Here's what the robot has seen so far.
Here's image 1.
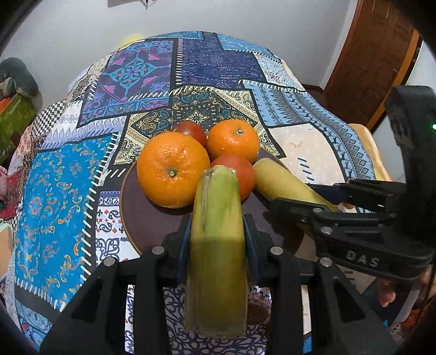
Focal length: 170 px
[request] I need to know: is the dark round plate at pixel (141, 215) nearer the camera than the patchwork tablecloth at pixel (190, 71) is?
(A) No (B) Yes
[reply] B
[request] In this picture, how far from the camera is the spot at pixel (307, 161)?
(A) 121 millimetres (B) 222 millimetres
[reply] B
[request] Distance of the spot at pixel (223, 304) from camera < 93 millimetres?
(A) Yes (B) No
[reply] A
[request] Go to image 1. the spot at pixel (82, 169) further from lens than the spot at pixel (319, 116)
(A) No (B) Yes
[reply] A
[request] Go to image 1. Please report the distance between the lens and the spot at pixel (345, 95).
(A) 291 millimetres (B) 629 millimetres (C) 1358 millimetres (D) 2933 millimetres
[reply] C
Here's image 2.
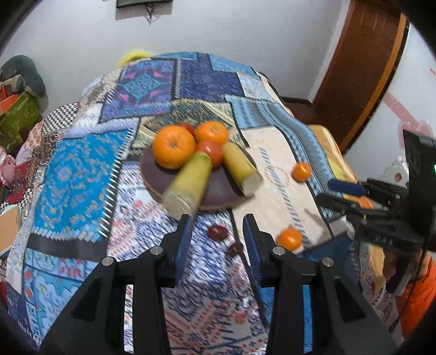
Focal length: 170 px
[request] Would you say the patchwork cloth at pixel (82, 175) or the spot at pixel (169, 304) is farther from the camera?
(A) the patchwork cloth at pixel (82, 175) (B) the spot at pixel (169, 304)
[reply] A
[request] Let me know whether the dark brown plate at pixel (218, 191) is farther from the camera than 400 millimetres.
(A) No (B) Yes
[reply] A
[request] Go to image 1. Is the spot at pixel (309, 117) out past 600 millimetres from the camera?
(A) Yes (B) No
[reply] B
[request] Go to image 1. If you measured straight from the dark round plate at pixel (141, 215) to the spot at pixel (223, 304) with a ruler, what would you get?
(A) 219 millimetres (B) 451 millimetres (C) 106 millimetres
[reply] C
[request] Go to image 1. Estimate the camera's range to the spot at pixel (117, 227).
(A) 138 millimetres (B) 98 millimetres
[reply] A
